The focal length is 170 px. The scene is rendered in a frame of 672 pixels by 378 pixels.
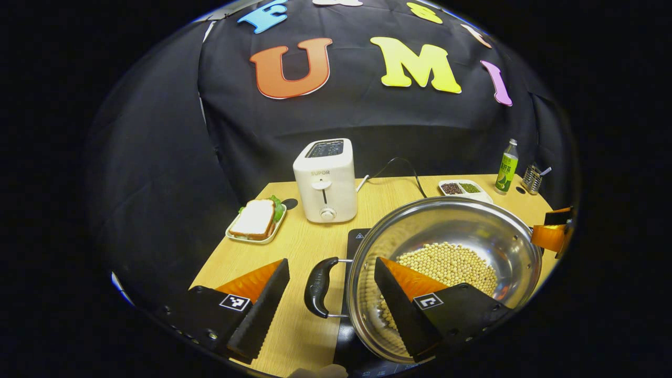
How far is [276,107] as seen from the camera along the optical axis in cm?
48.3

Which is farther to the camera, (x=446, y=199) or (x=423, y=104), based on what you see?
(x=423, y=104)

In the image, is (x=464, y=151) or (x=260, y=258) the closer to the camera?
(x=260, y=258)

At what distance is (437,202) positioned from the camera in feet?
0.662

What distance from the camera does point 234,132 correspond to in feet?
1.716

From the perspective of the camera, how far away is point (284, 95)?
46.2cm

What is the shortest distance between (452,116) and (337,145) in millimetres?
468

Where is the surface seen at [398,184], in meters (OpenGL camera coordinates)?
(0.196, 0.025, -0.485)

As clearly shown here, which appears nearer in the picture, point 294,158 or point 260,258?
point 260,258

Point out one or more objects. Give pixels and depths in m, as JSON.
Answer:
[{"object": "pot", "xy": [445, 262], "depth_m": 0.178}]

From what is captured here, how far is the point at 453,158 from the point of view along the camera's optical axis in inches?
20.87

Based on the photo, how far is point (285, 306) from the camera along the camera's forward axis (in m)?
0.191

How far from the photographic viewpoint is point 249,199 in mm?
679

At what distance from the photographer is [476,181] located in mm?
423

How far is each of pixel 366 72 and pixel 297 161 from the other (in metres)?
0.423

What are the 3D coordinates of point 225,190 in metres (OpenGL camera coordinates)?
(-0.453, 0.006, -0.593)

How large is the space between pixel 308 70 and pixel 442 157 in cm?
60.3

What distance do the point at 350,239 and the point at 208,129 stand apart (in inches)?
27.30
